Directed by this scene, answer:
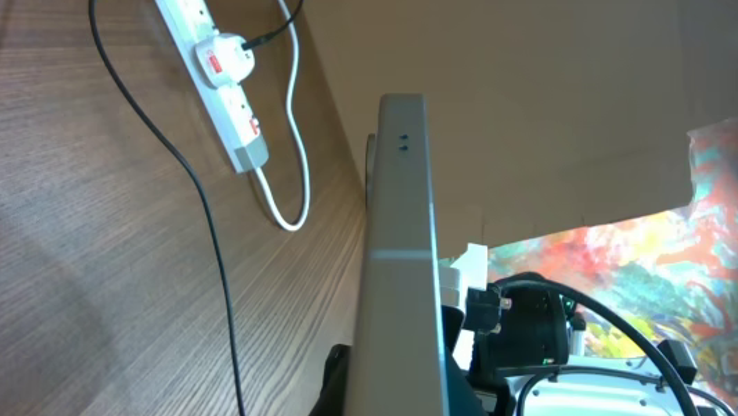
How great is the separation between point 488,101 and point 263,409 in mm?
651

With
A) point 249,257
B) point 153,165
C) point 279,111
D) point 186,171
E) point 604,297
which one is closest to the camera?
point 153,165

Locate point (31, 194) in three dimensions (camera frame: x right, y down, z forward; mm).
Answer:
(-223, -9, 308)

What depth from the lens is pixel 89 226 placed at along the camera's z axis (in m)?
0.342

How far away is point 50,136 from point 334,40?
62.0cm

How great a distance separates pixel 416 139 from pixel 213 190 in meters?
0.415

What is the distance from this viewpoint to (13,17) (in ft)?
1.065

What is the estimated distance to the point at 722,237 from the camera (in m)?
2.183

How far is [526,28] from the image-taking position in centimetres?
78.1

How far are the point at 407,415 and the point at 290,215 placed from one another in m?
0.589

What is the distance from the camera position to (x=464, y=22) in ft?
2.625

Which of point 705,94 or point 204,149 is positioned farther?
point 705,94

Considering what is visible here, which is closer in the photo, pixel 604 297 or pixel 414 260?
pixel 414 260

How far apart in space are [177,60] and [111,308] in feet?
0.875

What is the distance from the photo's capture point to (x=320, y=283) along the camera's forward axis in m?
0.684

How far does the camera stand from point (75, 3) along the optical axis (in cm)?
37.5

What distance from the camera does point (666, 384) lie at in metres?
0.354

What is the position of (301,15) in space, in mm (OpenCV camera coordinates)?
(-124, -353, 833)

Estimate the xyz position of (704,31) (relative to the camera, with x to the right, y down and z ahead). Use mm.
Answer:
(570, -301, 722)

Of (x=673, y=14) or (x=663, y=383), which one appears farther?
(x=673, y=14)

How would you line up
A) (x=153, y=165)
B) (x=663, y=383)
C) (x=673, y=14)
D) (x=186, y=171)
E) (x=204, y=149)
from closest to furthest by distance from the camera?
1. (x=663, y=383)
2. (x=153, y=165)
3. (x=186, y=171)
4. (x=204, y=149)
5. (x=673, y=14)

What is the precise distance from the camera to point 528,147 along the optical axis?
2.853 feet

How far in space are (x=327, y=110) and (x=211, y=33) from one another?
0.380 m
